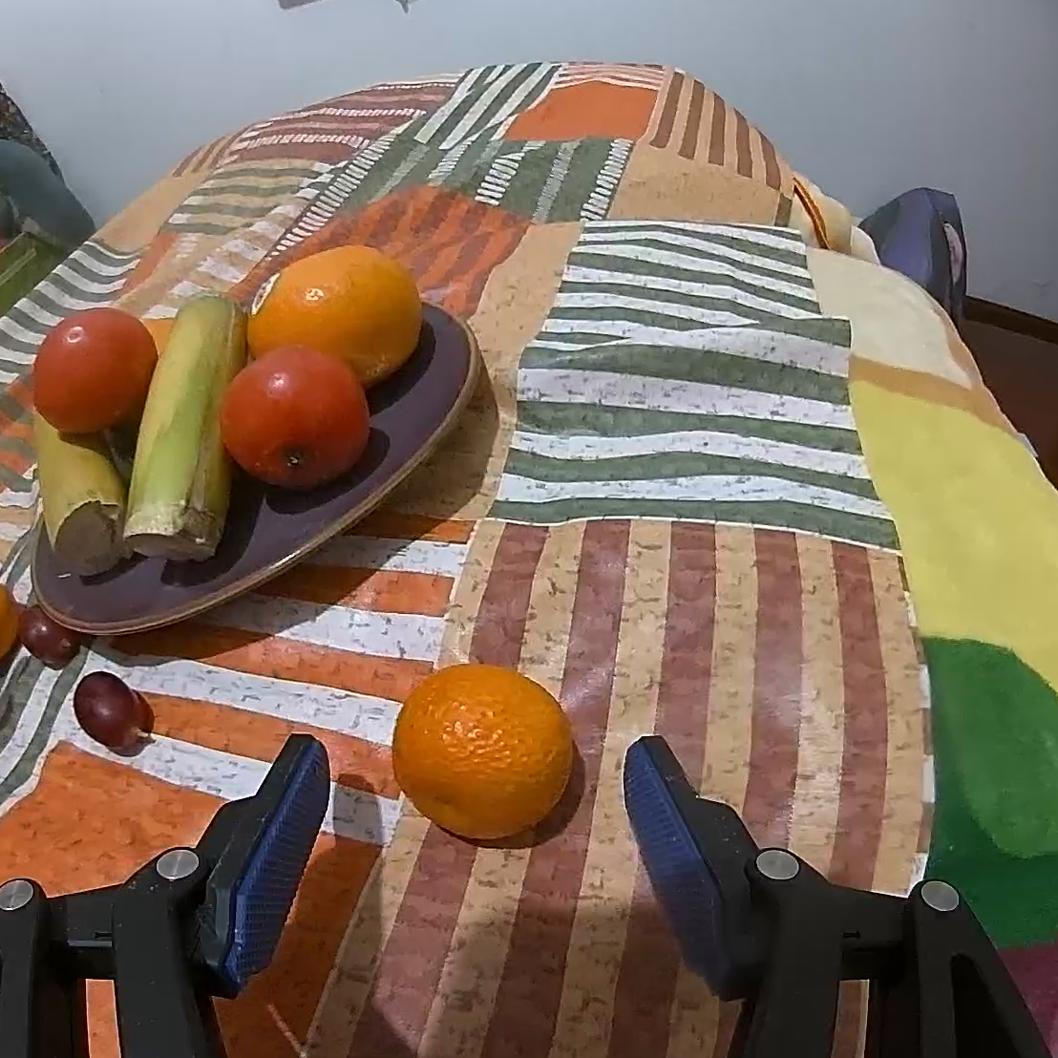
Identify whichever of the dark round plate and the stickered orange @ (x=481, y=741) lies farther from the camera. the dark round plate
Tell me if the stickered orange @ (x=481, y=741) would slide into a 5 cm opening without touching the sides. yes
